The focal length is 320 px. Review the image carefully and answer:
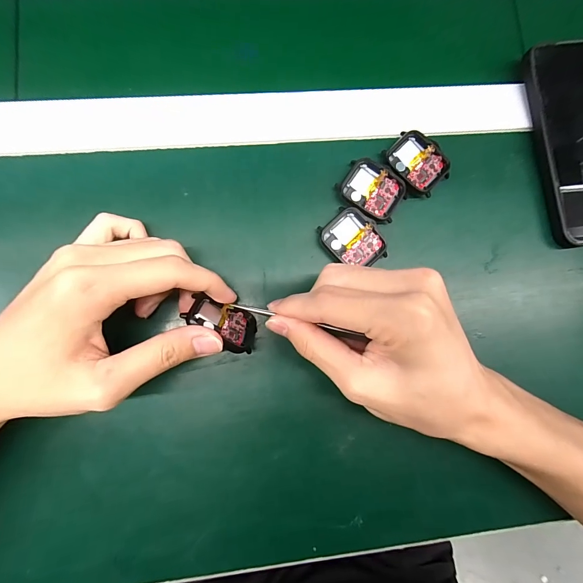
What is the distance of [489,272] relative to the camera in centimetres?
24.7

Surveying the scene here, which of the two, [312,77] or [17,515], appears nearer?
[17,515]

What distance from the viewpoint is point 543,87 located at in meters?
0.25

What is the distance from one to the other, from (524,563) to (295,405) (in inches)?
46.10

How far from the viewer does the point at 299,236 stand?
23.9 centimetres

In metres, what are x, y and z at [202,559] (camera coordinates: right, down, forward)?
(-0.060, 0.180, 0.215)

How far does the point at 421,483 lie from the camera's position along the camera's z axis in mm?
231

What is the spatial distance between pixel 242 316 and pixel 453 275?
0.535 ft

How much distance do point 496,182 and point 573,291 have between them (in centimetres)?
10.4

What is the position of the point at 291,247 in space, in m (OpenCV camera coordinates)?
(0.000, -0.033, 0.237)

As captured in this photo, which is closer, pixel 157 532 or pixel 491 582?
pixel 157 532

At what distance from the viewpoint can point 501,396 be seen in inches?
7.28

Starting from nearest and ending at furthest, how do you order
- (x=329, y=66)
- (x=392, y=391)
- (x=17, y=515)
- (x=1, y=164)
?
(x=392, y=391) → (x=17, y=515) → (x=1, y=164) → (x=329, y=66)

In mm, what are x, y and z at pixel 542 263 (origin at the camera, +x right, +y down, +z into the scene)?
(199, -22, 253)

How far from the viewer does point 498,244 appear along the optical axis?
249mm

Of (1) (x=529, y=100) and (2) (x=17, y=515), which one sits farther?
(1) (x=529, y=100)

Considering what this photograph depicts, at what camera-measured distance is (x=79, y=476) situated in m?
0.21

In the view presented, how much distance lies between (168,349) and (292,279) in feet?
0.32

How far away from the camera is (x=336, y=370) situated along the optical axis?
18.6 centimetres

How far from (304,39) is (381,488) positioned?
2.309ft

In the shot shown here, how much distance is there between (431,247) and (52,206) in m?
0.28

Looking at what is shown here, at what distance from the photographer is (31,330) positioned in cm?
15.6

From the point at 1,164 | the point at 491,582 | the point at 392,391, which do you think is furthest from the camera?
the point at 491,582
